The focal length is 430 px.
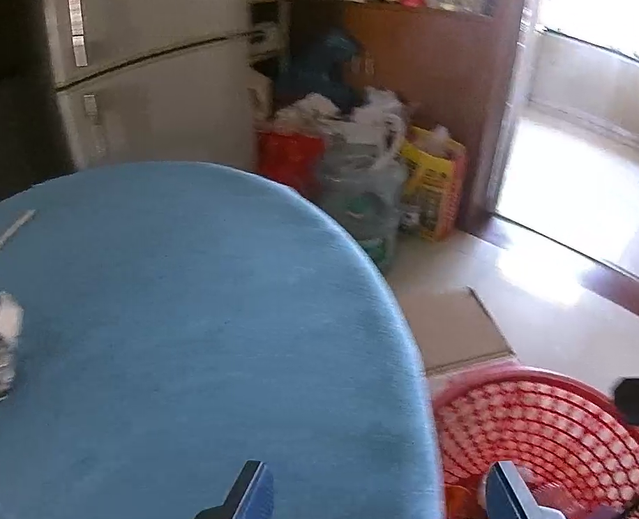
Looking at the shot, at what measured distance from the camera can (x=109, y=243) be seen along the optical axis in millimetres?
426

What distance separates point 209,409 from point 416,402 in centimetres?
13.3

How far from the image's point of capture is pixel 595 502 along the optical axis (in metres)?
0.294

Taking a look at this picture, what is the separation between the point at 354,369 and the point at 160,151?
0.856 meters

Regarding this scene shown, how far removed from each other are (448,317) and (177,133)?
77.2 centimetres

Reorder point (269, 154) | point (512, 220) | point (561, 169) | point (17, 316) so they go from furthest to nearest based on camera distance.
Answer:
point (561, 169) > point (512, 220) > point (269, 154) > point (17, 316)

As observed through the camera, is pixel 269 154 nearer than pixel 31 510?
No

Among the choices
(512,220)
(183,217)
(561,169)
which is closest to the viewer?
(183,217)

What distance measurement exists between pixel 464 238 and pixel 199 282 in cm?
131.4

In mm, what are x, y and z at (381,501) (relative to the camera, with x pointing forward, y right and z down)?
(203, 31, 129)

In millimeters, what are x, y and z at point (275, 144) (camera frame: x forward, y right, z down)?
(1230, -134, -342)

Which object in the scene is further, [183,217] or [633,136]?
[633,136]

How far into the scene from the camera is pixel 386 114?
1323 mm

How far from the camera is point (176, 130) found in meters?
0.971

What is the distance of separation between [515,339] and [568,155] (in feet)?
6.294

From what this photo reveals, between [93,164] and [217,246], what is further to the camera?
[93,164]

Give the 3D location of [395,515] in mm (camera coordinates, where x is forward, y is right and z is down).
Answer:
(195, 38, 134)

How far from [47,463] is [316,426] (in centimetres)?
18.8

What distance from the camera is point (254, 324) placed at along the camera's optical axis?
31.7 centimetres

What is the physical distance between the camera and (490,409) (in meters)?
0.337

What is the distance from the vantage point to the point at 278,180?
1.261 meters

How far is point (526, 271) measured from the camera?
1.371 meters

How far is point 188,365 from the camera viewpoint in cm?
28.7
